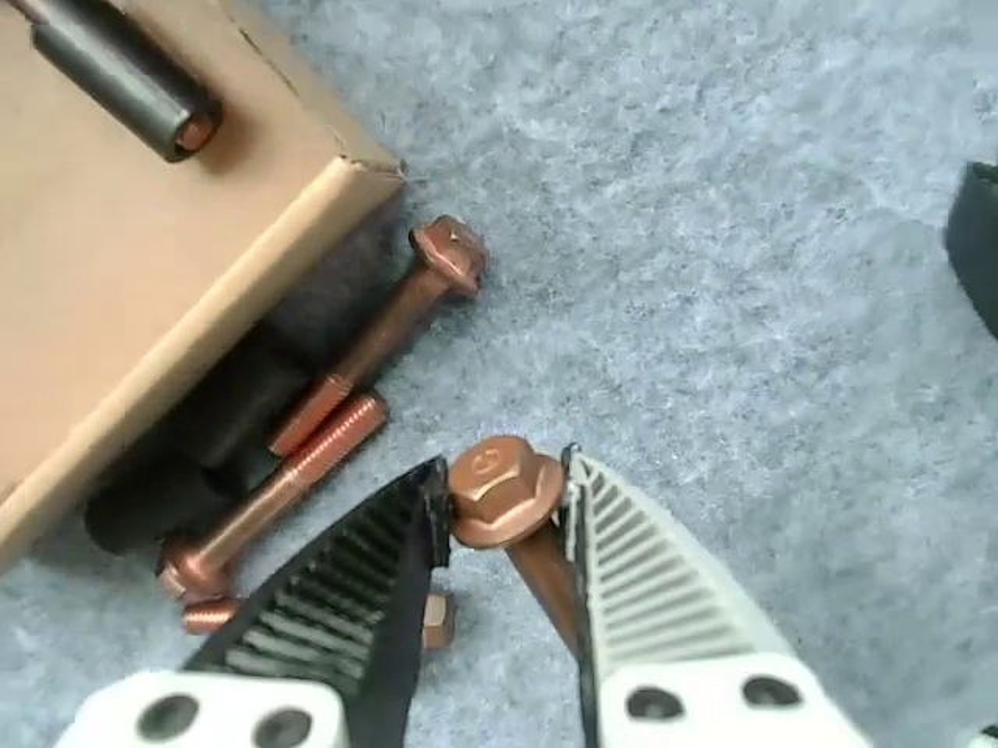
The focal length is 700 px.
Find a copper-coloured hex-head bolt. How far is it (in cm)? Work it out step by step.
Pixel: (192, 572)
Edge pixels: (165, 590), (386, 421)
Apparent size = √((386 - 165)² + (590 - 421)²) = 278 px
Physical size ≈ 7.0 cm
Distance from the camera = focal length × physical size / apparent size = 700 × 7.0 / 278 = 17.6 cm
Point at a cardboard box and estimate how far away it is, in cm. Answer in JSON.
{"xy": [141, 264], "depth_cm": 17.0}
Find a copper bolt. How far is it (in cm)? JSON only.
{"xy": [507, 486], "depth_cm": 12.0}
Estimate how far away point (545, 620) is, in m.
0.20
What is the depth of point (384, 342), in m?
0.17
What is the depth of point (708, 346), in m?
0.17
